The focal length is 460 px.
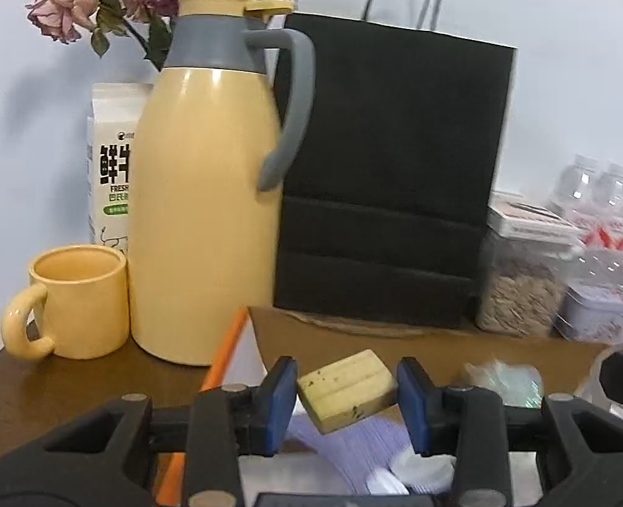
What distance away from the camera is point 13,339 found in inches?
12.38

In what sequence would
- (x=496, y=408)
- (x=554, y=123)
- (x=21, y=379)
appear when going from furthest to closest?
(x=554, y=123)
(x=21, y=379)
(x=496, y=408)

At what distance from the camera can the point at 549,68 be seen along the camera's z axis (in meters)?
0.53

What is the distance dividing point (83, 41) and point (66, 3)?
267 millimetres

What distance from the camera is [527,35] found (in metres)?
0.52

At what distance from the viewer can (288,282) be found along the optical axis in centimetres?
52.7

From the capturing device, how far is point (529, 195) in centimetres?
59.1

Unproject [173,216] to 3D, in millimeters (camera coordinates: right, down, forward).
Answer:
(-110, -29, 356)

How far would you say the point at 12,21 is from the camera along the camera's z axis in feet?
1.81

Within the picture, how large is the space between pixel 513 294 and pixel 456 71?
26.0 centimetres

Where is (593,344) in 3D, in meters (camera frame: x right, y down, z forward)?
(0.253, 0.083, 0.354)

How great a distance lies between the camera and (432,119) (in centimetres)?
46.3

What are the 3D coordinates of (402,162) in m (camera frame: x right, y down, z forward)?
(0.097, -0.098, 0.482)

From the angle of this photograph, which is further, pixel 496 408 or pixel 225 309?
pixel 225 309

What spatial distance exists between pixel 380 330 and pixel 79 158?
1.699 ft

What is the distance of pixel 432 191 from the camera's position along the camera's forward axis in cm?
48.5

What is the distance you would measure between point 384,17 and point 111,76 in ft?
1.26

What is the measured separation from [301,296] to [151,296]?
7.70 inches

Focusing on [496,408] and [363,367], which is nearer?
[496,408]

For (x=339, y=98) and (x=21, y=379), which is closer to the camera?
(x=21, y=379)

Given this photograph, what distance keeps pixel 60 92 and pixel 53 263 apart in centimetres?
33.3

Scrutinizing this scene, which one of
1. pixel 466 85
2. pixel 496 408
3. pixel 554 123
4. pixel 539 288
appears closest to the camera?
pixel 496 408

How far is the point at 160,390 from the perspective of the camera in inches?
14.01
